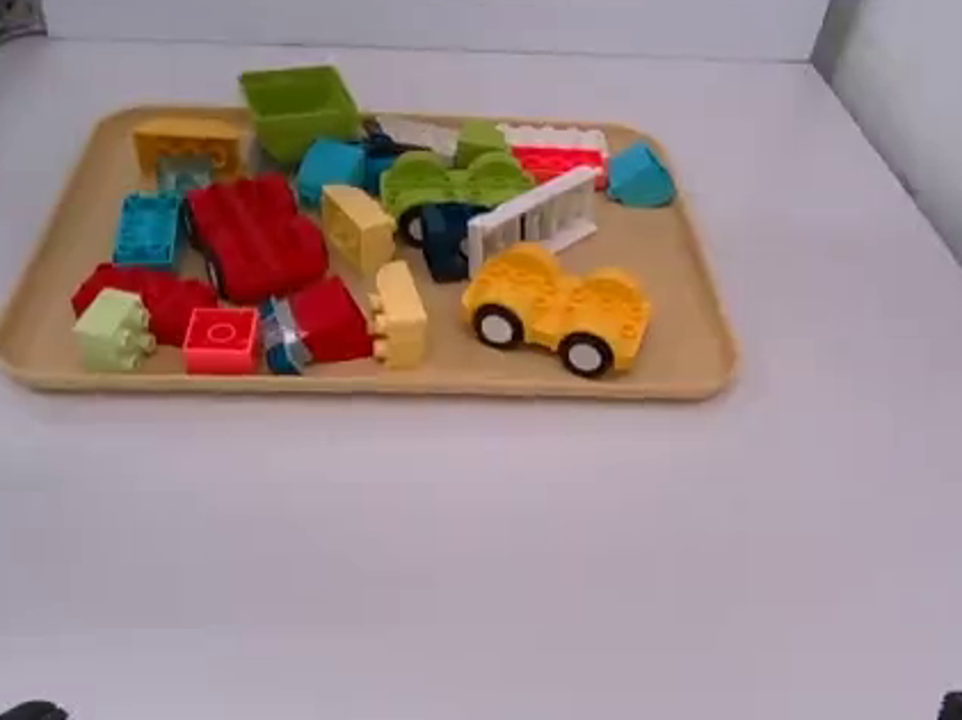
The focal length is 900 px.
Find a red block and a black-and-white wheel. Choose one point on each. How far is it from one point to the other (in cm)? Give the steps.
Red block: pixel (220, 339), depth ≈ 43.6 cm
Black-and-white wheel: pixel (586, 353), depth ≈ 45.6 cm
Gap across the image ≈ 18.0 cm
Depth gap = 45.6 − 43.6 = 2.0 cm
Total distance = √(gap across the image² + depth gap²) = √(18.0² + 2.0²) = 18.1 cm
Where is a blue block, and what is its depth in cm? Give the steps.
Pixel: (643, 181)
Edges: (642, 142), (642, 206)
Size in pixels = 206 − 142 = 64 px
True size ≈ 4.1 cm
Distance = focal length × true size ÷ size in pixels = 900 × 4.1 ÷ 64 = 57.7 cm
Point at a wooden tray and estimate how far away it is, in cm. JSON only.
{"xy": [688, 353], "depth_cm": 48.8}
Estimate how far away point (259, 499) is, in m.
0.40
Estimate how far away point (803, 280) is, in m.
0.55
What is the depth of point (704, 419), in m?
0.46
